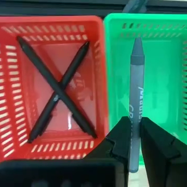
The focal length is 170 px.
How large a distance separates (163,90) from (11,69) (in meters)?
0.185

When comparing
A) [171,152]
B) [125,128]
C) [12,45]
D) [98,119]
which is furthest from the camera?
[98,119]

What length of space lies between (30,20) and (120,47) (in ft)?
0.336

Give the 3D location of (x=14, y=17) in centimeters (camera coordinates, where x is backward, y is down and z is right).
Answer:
(-16.1, -6.7, -6.8)

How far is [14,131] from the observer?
0.664 ft

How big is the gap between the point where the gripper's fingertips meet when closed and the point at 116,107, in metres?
0.113

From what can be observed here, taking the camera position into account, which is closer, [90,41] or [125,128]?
[125,128]

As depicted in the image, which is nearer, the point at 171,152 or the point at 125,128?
the point at 171,152

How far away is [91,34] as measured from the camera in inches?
7.31

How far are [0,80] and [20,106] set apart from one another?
1.67 inches

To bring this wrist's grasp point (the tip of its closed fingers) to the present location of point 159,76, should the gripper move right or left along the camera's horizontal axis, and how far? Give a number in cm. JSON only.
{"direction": "right", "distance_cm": 5.9}

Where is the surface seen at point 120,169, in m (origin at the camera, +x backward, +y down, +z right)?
(-0.040, 0.018, 0.007)

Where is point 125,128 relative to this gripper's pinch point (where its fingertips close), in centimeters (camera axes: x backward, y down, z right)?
(2.1, -0.2, -1.2)

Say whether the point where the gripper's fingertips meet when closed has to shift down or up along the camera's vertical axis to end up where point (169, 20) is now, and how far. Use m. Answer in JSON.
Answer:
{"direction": "up", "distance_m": 0.089}

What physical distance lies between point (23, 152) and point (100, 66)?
0.447 ft

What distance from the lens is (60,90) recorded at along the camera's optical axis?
0.672ft

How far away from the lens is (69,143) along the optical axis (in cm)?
21.9

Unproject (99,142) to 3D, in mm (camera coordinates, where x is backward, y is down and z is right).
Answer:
(-214, 62, 8)

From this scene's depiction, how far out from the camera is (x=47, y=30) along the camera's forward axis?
0.591 ft

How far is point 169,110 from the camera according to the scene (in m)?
0.219

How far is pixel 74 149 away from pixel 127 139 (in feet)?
0.487

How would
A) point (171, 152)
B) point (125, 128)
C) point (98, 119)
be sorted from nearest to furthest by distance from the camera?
point (171, 152)
point (125, 128)
point (98, 119)

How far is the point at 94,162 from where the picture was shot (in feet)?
0.116

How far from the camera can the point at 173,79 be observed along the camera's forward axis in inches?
8.37

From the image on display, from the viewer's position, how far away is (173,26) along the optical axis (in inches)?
6.50

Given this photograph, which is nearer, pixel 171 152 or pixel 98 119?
pixel 171 152

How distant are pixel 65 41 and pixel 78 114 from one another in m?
0.088
